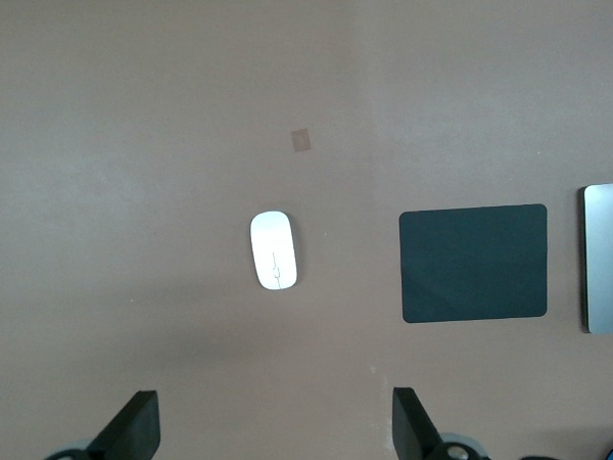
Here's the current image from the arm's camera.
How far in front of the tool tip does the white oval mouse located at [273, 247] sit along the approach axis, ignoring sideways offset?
0.399m.
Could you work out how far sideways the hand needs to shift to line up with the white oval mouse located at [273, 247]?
Left 0.032m.
